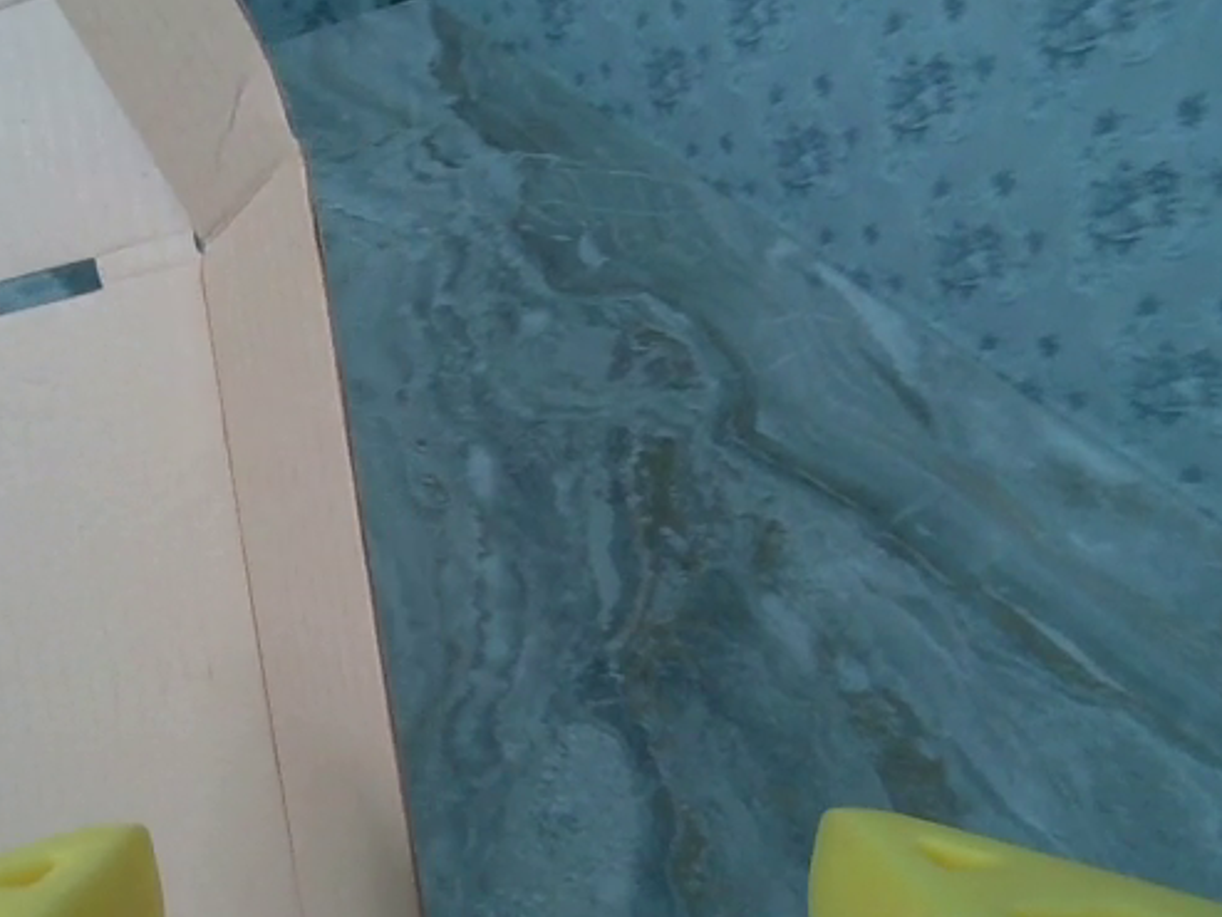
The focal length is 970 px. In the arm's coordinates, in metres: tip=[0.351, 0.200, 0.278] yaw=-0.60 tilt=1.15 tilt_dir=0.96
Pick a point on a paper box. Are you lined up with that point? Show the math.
Paper box: pixel (21, 558)
Spot straight below the gripper: below the picture
Gap right in the picture: about -0.071 m
Gap up in the picture: about 0.057 m
Picture right, in the arm's axes = (cos(yaw), sin(yaw)) = (cos(-0.60), sin(-0.60)) = (0.825, -0.565)
Picture up, in the arm's axes = (-sin(yaw), cos(yaw)) = (0.565, 0.825)
Move = gap right * picture right + gap up * picture up = -0.071 * (0.825, -0.565) + 0.057 * (0.565, 0.825) = (-0.026, 0.087) m
Goal = tip + move = (0.351, 0.200) + (-0.026, 0.087) = (0.325, 0.287) m
Distance to move = sqrt((-0.026)^2 + 0.087^2) = 0.091 m
Lined up (within 0.02 m)? 0.091 >= 0.02, so no
